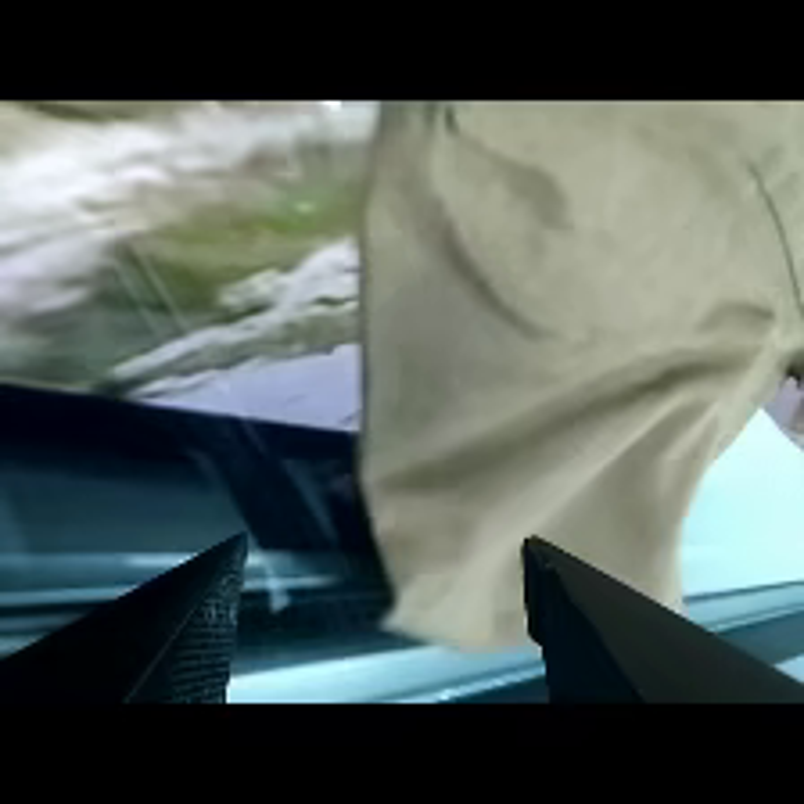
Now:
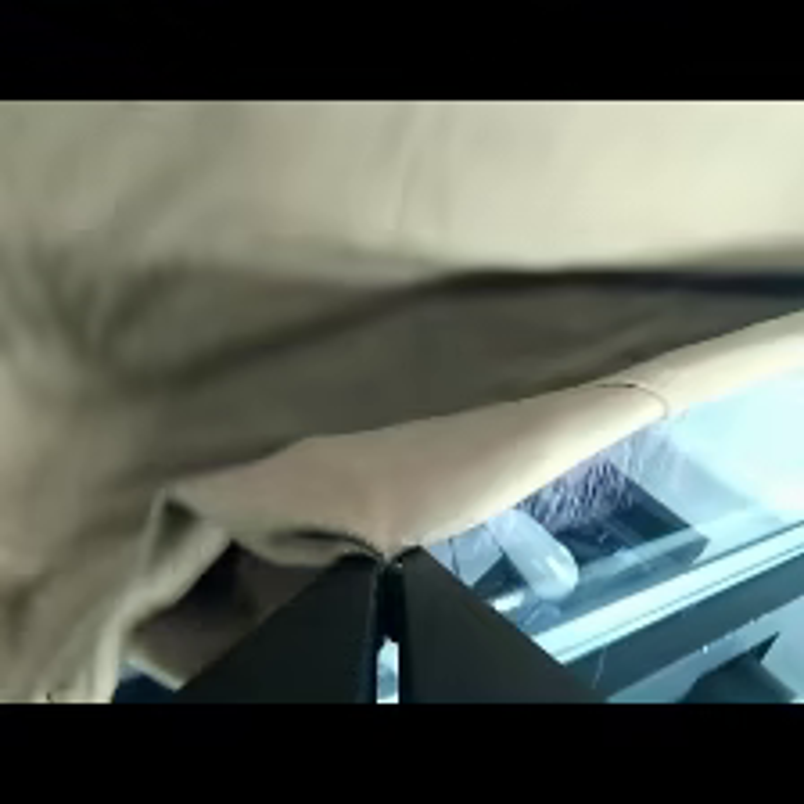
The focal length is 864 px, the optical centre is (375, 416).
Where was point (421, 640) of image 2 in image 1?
on the gripper
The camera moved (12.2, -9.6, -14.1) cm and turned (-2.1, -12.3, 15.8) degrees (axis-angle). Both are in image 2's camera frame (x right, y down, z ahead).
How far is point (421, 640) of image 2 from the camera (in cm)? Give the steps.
Same point in image 1: it moves with the camera, so can't triangulate
Estimated depth ≈ 11.5 cm
